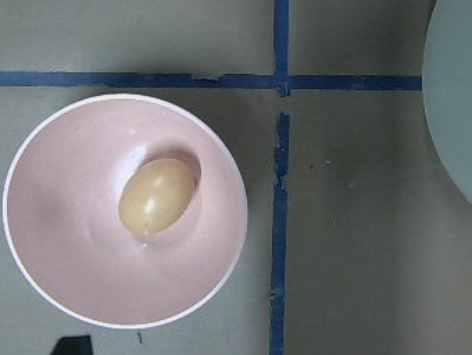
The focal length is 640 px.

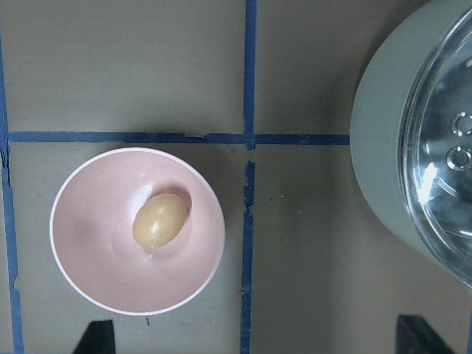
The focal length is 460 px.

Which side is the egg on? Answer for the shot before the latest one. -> left
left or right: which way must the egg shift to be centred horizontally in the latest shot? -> right
